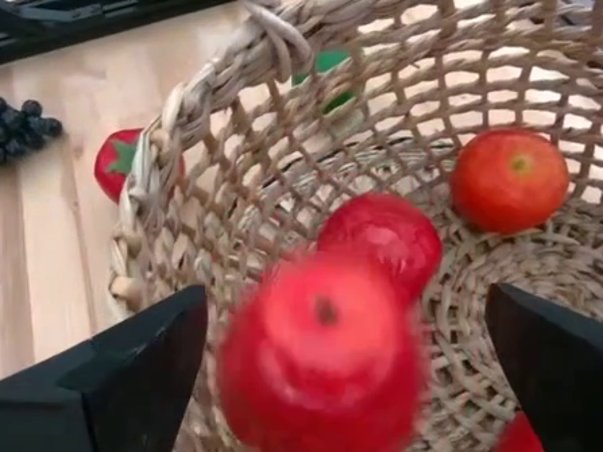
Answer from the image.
Input: To keep away from the small red fruit at (510,174), should the gripper head left or head right?
1. left 2. right
Output: 1. left
Input: Toward which side of the picture must the basket at (579,61) be pushed to come into line with the gripper?
1. left 2. right
Output: 1. left
Input: left or right: which way should the tomato at (115,157) move to be centred horizontally in the shot?
1. left 2. right
Output: 2. right
Input: For moving the basket at (579,61) to the small red fruit at (510,174), state the direction in the image: up or down.
1. down 2. up
Output: 1. down
